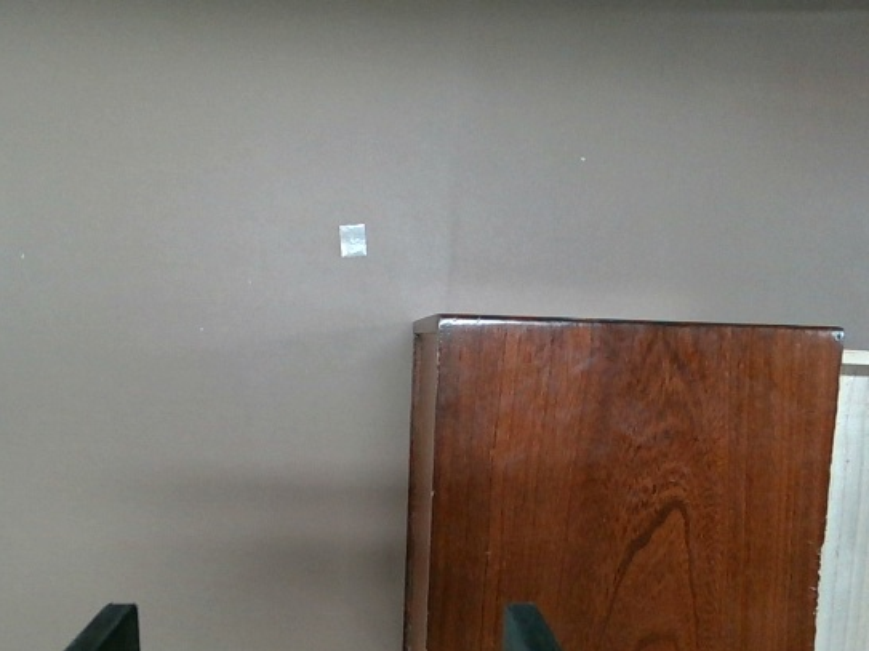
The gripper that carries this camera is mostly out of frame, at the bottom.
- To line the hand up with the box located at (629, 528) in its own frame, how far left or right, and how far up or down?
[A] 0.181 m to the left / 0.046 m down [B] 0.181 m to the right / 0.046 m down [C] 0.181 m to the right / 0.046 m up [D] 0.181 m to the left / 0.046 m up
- B
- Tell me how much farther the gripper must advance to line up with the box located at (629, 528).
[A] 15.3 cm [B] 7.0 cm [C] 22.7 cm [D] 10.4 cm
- C
